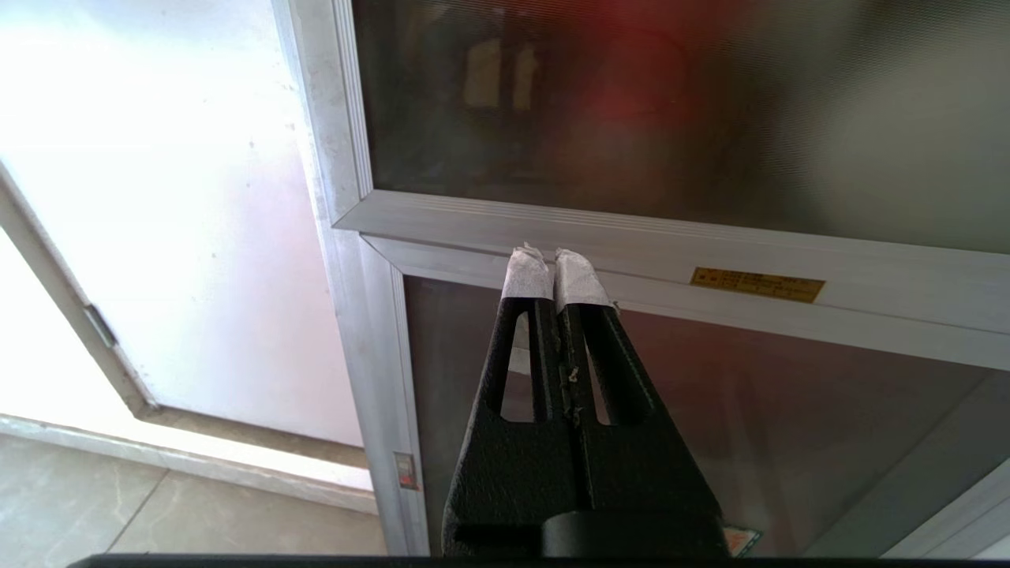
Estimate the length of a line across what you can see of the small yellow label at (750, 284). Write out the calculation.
Real size ≈ 9.0 cm
Endpoints: (691, 278), (819, 292)
Apparent size = √((819 − 691)² + (292 − 278)²) = 129 px
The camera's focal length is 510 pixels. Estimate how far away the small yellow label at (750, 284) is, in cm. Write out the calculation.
Distance = focal length × real size / apparent size = 510 × 9.0 / 129 = 35.6 cm
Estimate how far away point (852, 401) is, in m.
0.42
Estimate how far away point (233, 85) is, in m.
0.59
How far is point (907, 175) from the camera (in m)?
0.31
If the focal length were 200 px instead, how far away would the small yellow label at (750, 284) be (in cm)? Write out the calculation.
Distance = focal length × real size / apparent size = 200 × 9.0 / 129 = 14.0 cm
